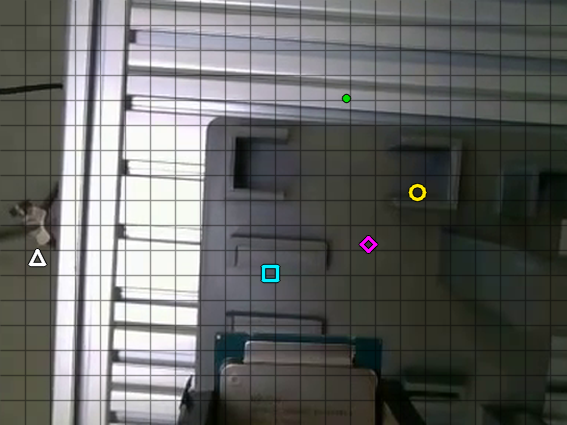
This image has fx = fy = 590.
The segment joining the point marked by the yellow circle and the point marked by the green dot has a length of 2.8 in.
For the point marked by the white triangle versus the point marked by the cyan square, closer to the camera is the point marked by the cyan square.
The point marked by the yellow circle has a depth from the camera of 14.1 in.
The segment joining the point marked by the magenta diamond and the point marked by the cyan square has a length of 2.4 in.
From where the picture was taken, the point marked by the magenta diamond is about 14.1 in away.
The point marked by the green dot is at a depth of 14.2 in.
